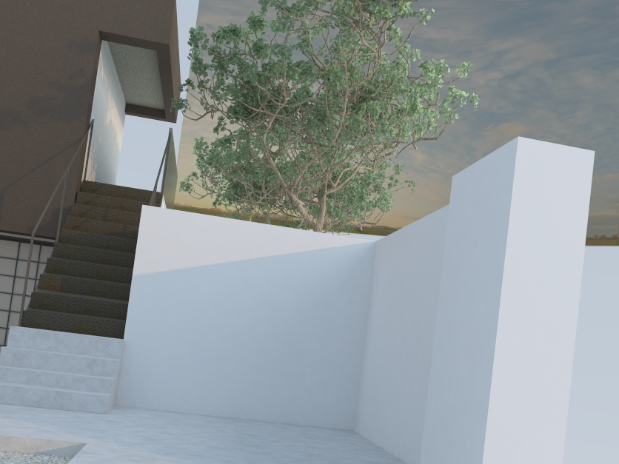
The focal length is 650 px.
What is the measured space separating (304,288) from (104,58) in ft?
17.5

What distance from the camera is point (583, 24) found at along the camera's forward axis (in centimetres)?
2026

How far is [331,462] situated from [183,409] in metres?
2.57

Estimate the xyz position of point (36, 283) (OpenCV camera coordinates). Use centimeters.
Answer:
(-410, 77, 982)

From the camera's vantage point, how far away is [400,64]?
8.77m

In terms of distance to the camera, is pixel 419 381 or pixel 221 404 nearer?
pixel 419 381

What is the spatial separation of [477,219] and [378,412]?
308cm

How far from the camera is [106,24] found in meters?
9.81

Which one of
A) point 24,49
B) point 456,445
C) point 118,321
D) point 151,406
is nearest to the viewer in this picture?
point 456,445

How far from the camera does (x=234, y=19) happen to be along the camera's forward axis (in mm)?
23028

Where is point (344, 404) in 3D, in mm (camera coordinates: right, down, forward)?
(410, 2001, 7431)

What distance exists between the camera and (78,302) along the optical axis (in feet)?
24.6

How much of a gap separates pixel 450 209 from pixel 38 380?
439 centimetres

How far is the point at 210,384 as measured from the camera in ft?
23.7

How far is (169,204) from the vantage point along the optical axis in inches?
471

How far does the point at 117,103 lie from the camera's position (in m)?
12.1

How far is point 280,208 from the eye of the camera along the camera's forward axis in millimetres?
16647

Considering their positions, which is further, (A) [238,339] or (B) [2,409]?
(A) [238,339]

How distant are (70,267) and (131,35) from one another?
3.73 metres

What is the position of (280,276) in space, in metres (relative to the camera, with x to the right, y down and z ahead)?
(-0.34, 0.51, 7.53)

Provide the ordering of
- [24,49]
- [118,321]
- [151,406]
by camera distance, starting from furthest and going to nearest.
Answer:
1. [24,49]
2. [118,321]
3. [151,406]

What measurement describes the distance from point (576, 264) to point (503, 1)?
1983cm

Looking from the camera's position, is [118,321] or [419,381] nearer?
[419,381]
